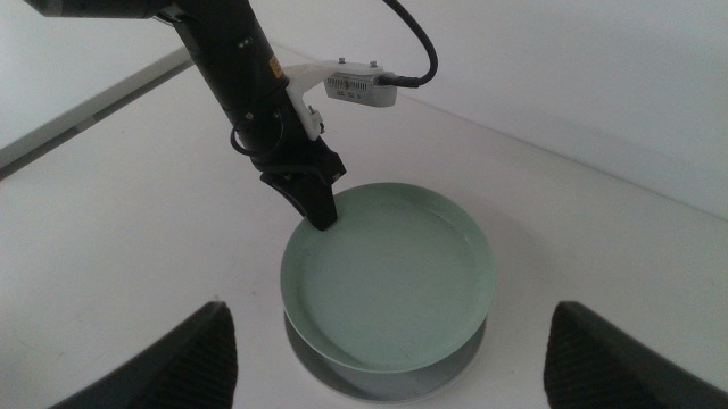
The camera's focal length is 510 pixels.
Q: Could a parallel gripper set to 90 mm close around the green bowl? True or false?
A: False
